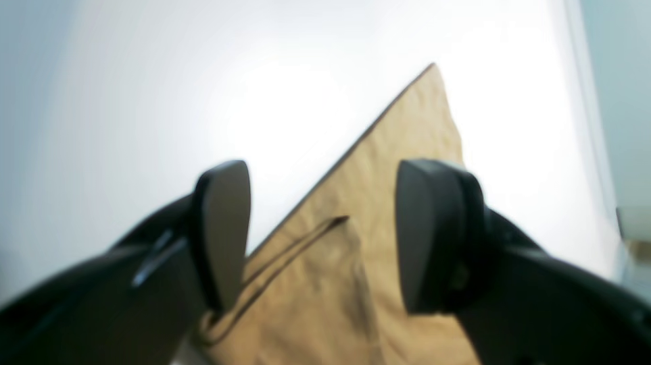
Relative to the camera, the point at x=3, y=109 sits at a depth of 152 mm.
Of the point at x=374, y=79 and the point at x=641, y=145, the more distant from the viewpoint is the point at x=641, y=145.
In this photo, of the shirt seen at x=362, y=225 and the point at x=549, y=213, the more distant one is the point at x=549, y=213.
